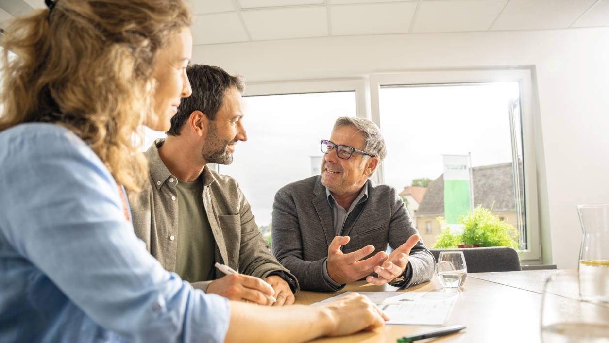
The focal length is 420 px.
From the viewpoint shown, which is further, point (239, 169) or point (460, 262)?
point (239, 169)

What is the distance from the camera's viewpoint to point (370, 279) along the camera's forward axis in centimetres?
141

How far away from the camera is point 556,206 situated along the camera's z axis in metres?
3.56

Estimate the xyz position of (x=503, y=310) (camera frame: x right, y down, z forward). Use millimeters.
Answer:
(487, 340, 1030)

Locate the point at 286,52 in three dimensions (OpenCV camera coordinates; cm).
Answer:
(-16, -106, 371)

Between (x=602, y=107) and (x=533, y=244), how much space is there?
1.32 metres

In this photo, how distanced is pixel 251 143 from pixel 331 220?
77.4 inches

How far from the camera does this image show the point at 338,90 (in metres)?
3.87

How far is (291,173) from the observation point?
3853 mm

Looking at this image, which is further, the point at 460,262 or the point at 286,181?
the point at 286,181

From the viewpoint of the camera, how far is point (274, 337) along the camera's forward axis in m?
0.70

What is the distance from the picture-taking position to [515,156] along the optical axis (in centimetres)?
377

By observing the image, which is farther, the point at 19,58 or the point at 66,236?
the point at 19,58

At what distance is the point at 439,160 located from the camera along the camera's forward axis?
3.75 m

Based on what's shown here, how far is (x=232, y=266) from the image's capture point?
5.62 ft

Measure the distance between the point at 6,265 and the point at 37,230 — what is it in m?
0.11

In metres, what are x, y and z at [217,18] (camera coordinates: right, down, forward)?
(-0.69, -1.21, 3.32)

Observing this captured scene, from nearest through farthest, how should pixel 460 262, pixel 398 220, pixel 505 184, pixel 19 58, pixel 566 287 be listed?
pixel 566 287, pixel 19 58, pixel 460 262, pixel 398 220, pixel 505 184

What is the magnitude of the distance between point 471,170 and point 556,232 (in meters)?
0.85

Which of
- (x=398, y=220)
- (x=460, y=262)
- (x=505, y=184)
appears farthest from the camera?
(x=505, y=184)

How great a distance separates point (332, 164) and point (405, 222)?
0.49m

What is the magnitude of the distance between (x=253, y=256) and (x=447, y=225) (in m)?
2.48

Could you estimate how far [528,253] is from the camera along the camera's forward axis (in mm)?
3662
